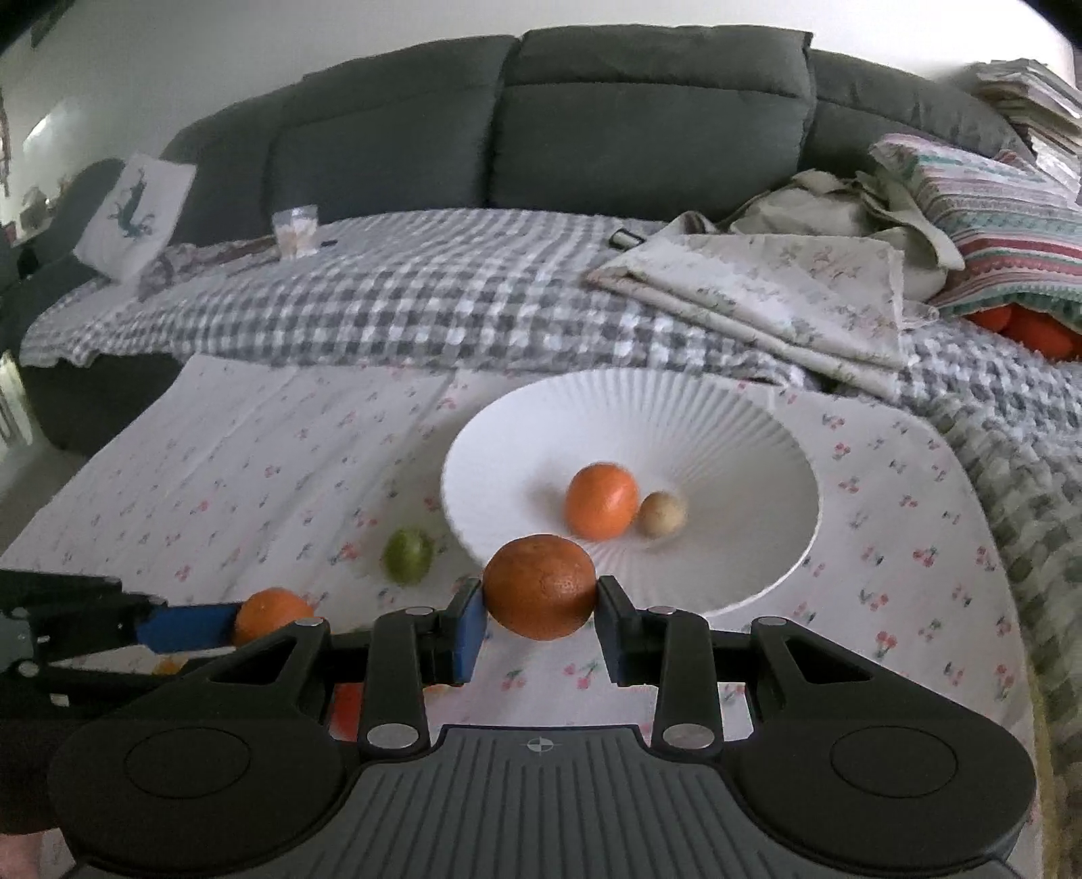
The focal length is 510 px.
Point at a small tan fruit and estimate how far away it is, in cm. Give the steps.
Position in the image: (663, 516)
Opposite edges: (638, 510), (685, 522)
Size in pixels = √((685 − 638)² + (522 − 510)²) = 49 px
True size ≈ 2.8 cm
Depth = focal length × true size ÷ size in pixels = 510 × 2.8 ÷ 49 = 29.1 cm
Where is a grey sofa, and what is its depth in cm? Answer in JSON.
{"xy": [609, 115], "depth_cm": 73.9}
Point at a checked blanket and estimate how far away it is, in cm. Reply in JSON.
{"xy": [406, 298], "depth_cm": 47.9}
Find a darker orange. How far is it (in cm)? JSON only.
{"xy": [542, 587], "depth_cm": 12.9}
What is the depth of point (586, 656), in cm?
23.0
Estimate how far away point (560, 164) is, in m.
0.794
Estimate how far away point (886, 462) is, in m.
0.300
